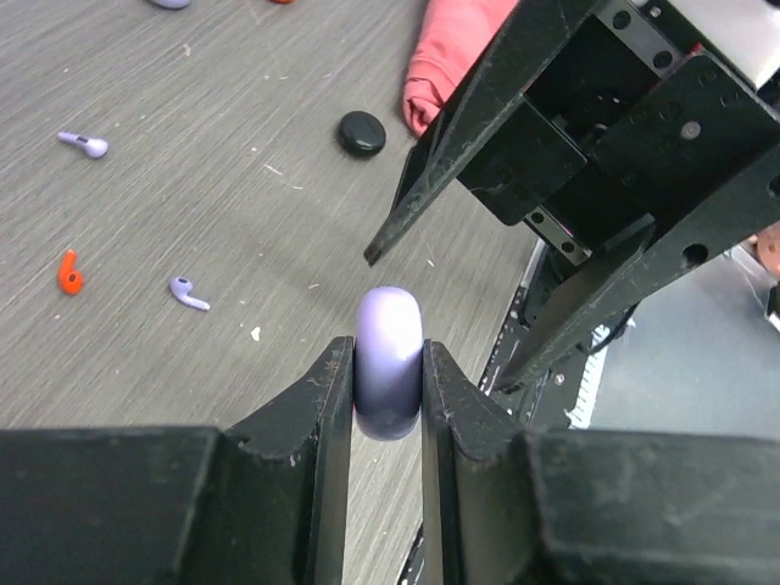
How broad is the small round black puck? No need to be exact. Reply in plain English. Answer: The small round black puck is approximately 0.05 m in width.
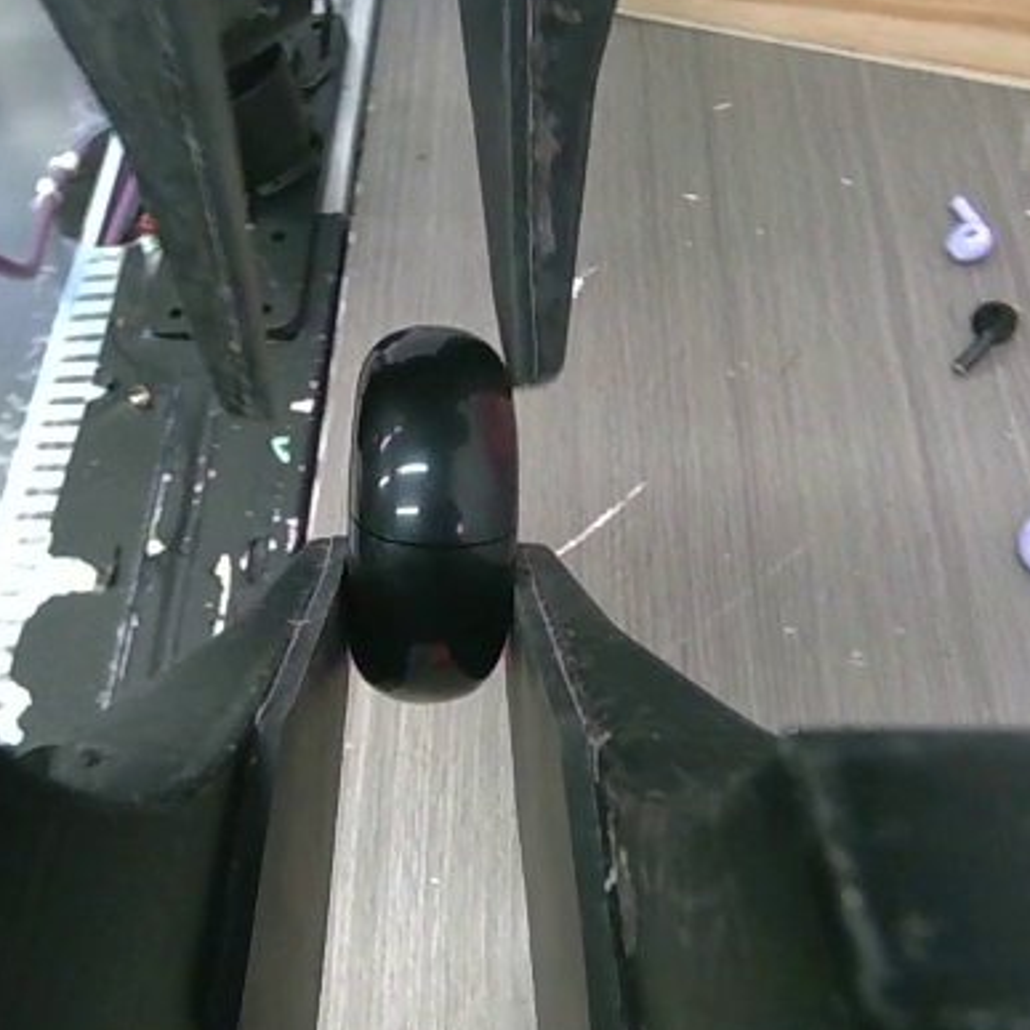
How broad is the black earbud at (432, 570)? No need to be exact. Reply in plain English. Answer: The black earbud at (432, 570) is approximately 0.02 m in width.
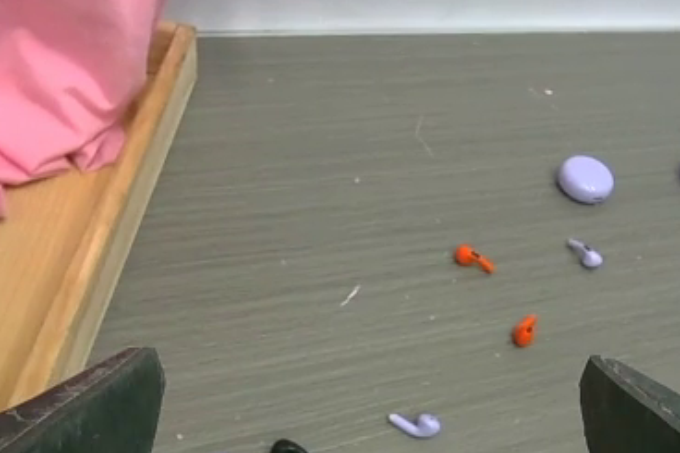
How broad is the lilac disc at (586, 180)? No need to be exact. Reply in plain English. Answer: The lilac disc at (586, 180) is approximately 0.05 m in width.
